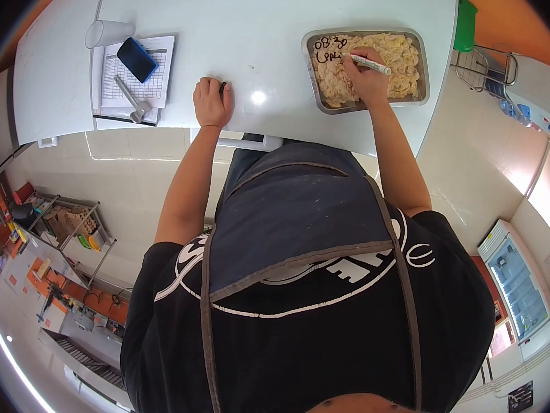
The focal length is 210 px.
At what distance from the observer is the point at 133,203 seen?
190.9 cm

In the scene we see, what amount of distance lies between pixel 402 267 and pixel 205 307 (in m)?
0.17

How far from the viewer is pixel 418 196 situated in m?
0.37

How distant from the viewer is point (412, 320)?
123 millimetres

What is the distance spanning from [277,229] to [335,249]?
6.3cm

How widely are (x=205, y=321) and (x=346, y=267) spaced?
13.3 centimetres

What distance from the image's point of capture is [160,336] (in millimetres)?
148

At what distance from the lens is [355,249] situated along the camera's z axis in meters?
0.15

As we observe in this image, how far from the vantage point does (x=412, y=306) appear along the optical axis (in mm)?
129

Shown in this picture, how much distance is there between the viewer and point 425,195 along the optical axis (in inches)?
14.33

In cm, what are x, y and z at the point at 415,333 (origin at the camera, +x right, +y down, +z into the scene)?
(11.1, 10.0, 11.6)

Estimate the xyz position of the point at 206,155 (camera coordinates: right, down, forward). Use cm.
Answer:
(-15.6, -11.5, 45.4)

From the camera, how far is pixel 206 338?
0.15 meters

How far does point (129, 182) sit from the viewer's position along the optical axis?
68.33 inches

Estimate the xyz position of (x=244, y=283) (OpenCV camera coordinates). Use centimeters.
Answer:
(-2.5, 6.2, 16.2)
